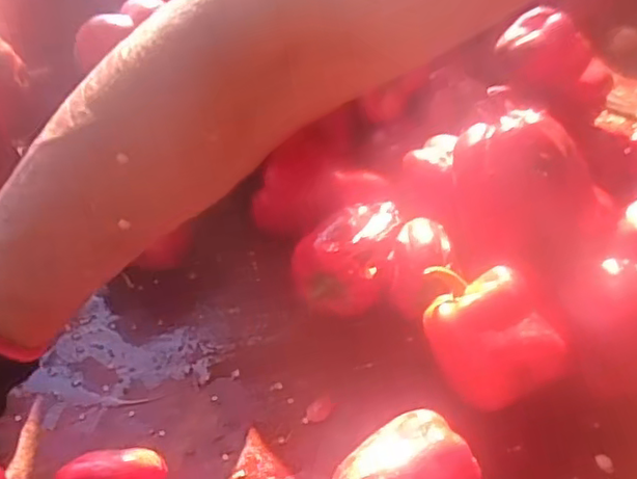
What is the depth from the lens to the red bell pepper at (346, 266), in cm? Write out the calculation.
Opposite edges: (348, 206), (348, 318)
True span across the line of sight ≈ 9.4 cm
Span in pixels = 318 − 206 = 112 px
Focal length ≈ 650 px
Depth = focal length × true span / span in pixels = 650 × 9.4 / 112 = 54.6 cm
